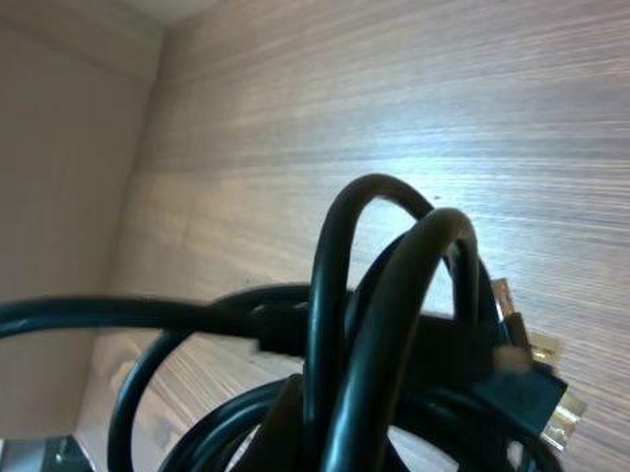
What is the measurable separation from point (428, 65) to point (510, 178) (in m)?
0.133

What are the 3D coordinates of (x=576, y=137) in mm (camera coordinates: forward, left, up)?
(281, -172, 65)

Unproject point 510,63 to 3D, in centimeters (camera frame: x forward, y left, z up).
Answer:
(32.2, -14.7, 12.9)

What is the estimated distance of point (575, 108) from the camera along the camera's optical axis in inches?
11.19

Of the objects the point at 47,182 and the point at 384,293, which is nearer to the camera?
the point at 384,293

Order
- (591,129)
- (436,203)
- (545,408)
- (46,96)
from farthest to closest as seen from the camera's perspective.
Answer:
(46,96)
(436,203)
(591,129)
(545,408)

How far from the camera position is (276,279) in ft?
1.558

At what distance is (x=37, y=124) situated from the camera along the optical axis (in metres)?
0.712

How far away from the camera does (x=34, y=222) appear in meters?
0.732

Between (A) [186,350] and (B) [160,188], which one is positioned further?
(B) [160,188]

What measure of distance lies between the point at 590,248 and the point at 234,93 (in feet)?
1.592

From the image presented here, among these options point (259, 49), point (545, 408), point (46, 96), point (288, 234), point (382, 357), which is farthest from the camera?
point (46, 96)

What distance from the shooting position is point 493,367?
0.103 m

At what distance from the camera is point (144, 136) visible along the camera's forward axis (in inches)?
31.98

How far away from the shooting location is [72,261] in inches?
30.76

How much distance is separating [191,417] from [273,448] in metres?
0.548

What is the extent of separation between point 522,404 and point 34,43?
2.760 ft

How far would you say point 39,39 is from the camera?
0.696m

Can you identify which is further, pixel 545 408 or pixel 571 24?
pixel 571 24

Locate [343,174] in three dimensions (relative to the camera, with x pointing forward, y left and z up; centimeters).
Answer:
(42.8, -2.9, 6.1)

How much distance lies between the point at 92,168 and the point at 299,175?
0.488m

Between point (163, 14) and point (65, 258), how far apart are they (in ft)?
1.533

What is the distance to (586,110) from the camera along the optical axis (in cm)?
27.9
